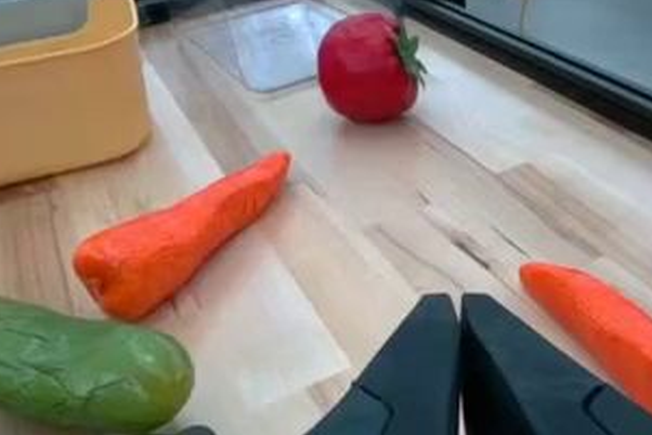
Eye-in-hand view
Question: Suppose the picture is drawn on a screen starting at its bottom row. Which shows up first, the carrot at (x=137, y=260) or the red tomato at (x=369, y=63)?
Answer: the carrot

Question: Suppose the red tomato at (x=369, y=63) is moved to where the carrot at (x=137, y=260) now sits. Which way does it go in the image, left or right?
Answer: left

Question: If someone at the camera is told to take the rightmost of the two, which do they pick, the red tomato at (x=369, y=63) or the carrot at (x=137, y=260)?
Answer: the red tomato

